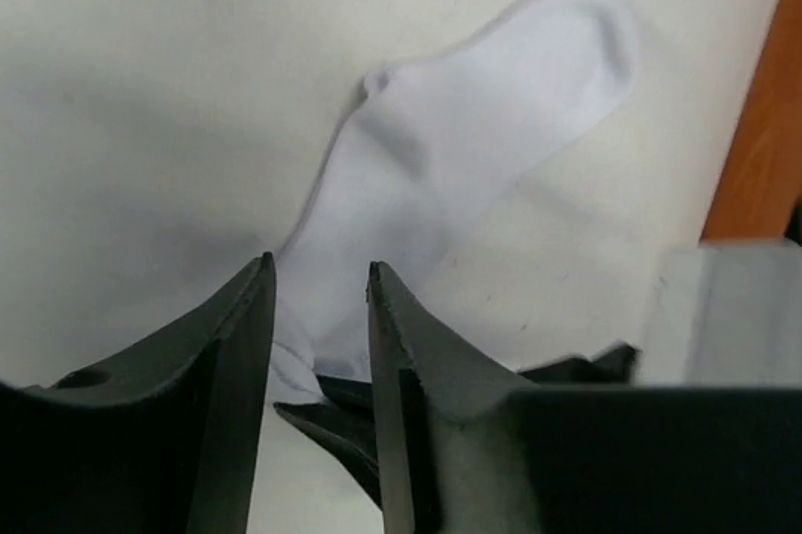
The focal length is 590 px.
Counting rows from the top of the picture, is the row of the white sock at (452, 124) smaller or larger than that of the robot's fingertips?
Smaller.
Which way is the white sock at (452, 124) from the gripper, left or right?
Right.
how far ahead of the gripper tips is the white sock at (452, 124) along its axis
11.6 centimeters.
